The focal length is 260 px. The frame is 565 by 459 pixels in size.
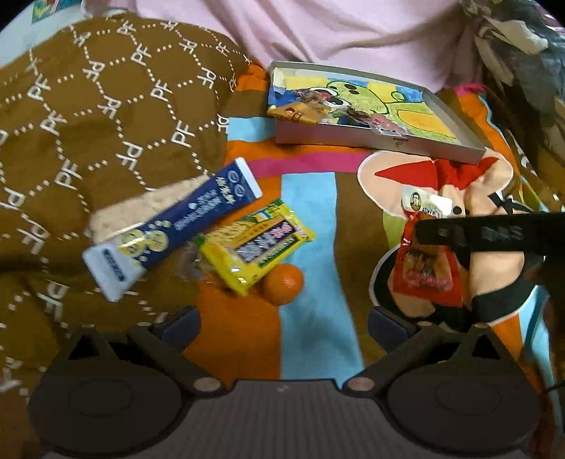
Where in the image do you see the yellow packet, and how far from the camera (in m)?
(255, 244), 0.214 m

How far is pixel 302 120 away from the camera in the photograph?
0.259 m

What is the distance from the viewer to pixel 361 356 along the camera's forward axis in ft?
0.583

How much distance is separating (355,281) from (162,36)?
422 mm

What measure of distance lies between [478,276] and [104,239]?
0.363 m

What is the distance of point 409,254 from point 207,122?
298 mm

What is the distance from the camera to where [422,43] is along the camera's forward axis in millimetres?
412

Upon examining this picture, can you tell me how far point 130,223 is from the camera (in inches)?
7.55

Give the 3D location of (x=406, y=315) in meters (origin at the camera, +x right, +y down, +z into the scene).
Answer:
(0.110, 0.063, 0.212)

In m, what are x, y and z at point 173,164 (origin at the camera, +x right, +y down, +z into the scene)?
(-0.129, -0.094, 0.276)

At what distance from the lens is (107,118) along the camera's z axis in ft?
0.724

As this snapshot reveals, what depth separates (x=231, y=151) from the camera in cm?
32.3

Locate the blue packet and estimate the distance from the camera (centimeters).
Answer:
(172, 229), 19.8 centimeters

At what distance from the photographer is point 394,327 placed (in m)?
0.103

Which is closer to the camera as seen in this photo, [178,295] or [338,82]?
[178,295]

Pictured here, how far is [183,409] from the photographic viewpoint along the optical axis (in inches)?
1.93

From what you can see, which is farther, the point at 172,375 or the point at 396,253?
the point at 396,253

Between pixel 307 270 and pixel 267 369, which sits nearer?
pixel 267 369

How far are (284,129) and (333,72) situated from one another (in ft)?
0.892
